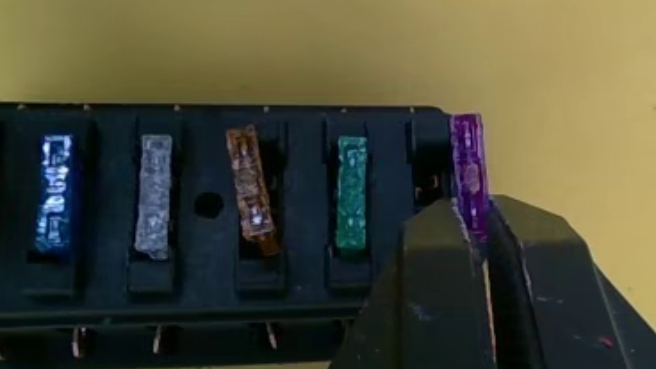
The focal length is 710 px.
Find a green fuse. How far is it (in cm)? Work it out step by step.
Location: (353, 147)
Edges: (351, 138), (351, 252)
Apparent size = 252 - 138 = 114 px
Actual size ≈ 2.0 cm
Distance = focal length × actual size / apparent size = 710 × 2.0 / 114 = 12.5 cm
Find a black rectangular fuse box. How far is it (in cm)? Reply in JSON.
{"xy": [97, 305], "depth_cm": 11.2}
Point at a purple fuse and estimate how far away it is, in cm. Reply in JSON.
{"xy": [469, 159], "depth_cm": 11.9}
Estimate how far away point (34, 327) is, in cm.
11.3
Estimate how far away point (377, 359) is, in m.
0.067
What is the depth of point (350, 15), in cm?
15.6
